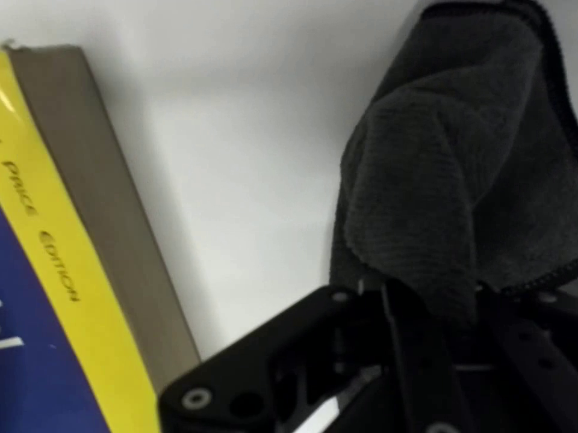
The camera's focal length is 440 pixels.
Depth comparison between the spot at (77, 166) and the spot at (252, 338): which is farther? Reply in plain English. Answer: I think the spot at (77, 166).
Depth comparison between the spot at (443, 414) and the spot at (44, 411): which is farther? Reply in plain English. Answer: I think the spot at (44, 411).
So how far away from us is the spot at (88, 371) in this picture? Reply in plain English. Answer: It's roughly 17.7 cm from the lens.
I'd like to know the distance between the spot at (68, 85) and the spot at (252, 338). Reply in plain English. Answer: It's about 12.1 cm.
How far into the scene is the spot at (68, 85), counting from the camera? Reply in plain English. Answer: Somewhere near 16.6 cm.
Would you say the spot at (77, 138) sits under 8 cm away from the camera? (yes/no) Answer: No
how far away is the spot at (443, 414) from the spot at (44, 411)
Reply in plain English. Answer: Around 17.4 cm, point to point.
